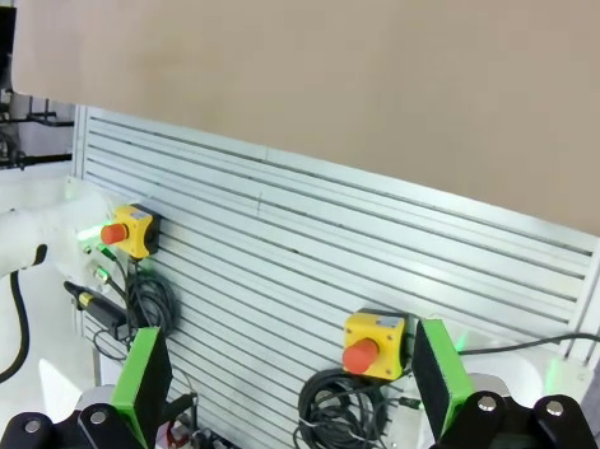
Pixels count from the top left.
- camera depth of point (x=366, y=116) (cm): 45.2
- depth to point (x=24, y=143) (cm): 256.5
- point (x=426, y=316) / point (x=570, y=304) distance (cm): 19.4
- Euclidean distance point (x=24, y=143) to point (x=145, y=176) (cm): 230.1
